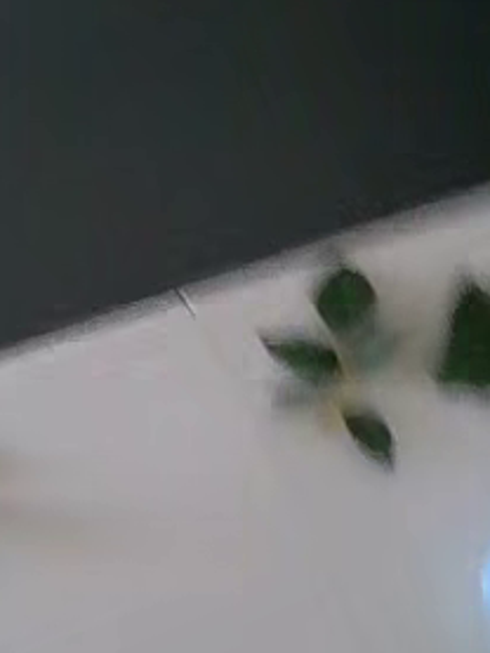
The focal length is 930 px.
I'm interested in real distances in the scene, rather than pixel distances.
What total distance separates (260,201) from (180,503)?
3.864 ft

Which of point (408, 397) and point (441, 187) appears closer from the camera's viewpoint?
point (408, 397)

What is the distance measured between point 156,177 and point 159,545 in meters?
1.20

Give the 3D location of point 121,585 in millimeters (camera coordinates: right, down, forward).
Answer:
(-71, 150, 518)

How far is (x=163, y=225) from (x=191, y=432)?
1067 millimetres

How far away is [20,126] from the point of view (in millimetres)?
1667

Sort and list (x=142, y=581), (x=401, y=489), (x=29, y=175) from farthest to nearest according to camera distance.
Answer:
1. (x=29, y=175)
2. (x=401, y=489)
3. (x=142, y=581)

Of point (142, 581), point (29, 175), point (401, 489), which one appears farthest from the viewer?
point (29, 175)

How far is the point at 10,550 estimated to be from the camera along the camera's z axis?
515 mm

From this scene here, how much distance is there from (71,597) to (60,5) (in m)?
1.55

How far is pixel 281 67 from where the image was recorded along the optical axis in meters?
1.87

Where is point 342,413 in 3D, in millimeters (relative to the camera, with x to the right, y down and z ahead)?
(64, 58, 608)

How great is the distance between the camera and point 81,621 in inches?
19.77

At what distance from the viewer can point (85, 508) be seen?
53.8cm

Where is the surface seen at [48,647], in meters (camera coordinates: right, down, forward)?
(-0.109, 0.178, 0.490)

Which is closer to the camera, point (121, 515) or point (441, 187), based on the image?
point (121, 515)

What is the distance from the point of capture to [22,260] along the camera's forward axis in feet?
4.98

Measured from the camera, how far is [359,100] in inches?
73.31

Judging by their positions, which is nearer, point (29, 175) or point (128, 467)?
point (128, 467)

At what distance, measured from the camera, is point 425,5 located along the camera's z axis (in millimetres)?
2050

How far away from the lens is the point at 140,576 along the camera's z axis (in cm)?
52.3

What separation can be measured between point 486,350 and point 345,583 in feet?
0.64

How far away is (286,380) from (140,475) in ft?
0.40
